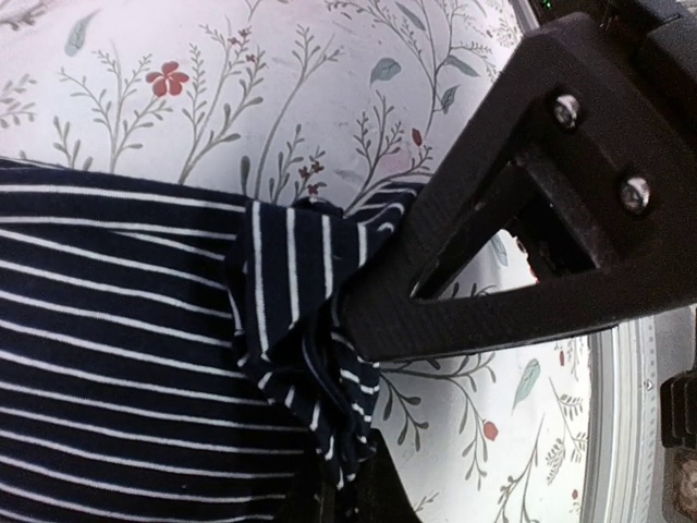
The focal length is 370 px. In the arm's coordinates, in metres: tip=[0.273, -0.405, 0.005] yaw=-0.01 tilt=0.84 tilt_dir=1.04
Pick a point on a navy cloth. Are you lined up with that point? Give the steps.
Navy cloth: pixel (180, 360)
Spot straight below the gripper: (346, 443)
Gap right in the image ≈ -0.044 m
Gap up in the image ≈ 0.023 m
Image right, in the arm's axes = (cos(yaw), sin(yaw)) = (cos(-0.01), sin(-0.01)) = (1.000, -0.010)
Image up, in the arm's axes = (-sin(yaw), cos(yaw)) = (0.010, 1.000)
Move = gap right × image right + gap up × image up = -0.044 × (1.000, -0.010) + 0.023 × (0.010, 1.000) = (-0.044, 0.023) m
Goal = tip + move = (0.273, -0.405) + (-0.044, 0.023) = (0.229, -0.382) m
Distance to move = √((-0.044)² + 0.023²) = 0.050 m
Lined up (within 0.02 m)? 0.050 ≥ 0.02, so no
